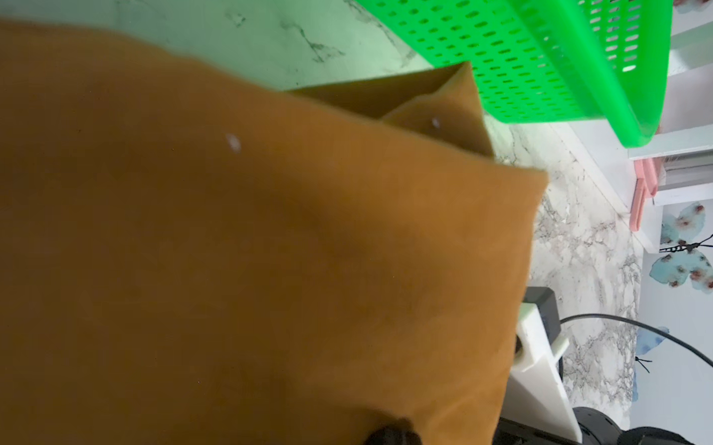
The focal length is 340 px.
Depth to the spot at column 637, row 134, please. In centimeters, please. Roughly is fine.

18 centimeters

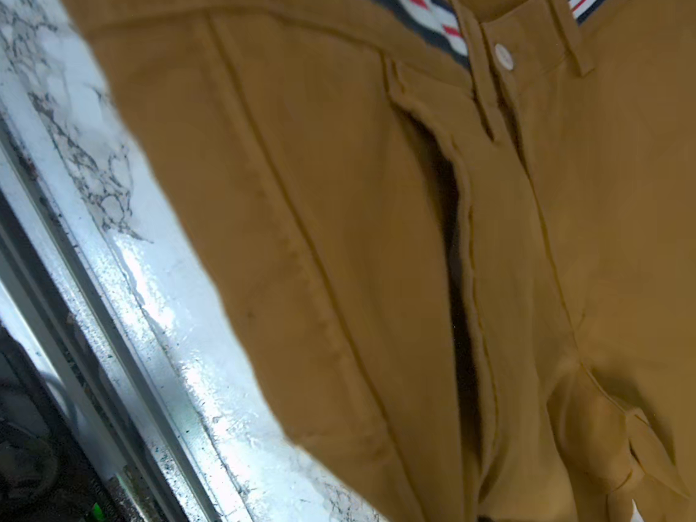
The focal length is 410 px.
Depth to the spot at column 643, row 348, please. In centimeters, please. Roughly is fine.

28 centimeters

